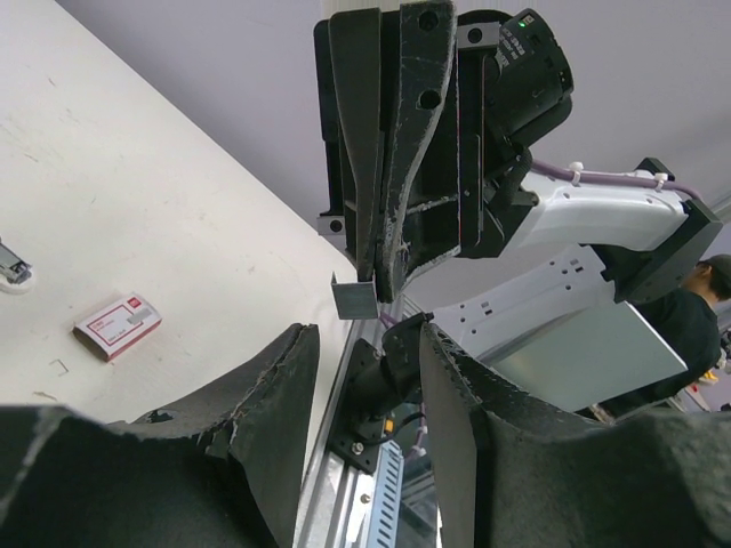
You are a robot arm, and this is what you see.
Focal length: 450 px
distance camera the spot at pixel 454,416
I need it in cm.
8.6
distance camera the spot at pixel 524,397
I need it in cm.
8.5
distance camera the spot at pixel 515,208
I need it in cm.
31.4
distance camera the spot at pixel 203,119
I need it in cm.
73.7
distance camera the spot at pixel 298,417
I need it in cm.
11.6
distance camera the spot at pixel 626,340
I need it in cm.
84.9
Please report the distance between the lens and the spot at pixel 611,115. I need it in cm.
64.6
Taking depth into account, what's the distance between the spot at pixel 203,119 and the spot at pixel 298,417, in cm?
73.4
